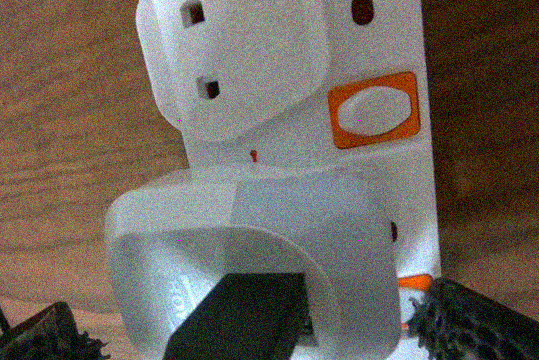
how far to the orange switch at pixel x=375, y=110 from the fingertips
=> 0.065 meters
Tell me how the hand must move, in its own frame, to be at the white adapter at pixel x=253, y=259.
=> right: 0.003 meters, then up: 0.030 meters, then back: 0.014 meters
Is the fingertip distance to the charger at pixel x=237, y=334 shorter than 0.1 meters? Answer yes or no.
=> yes
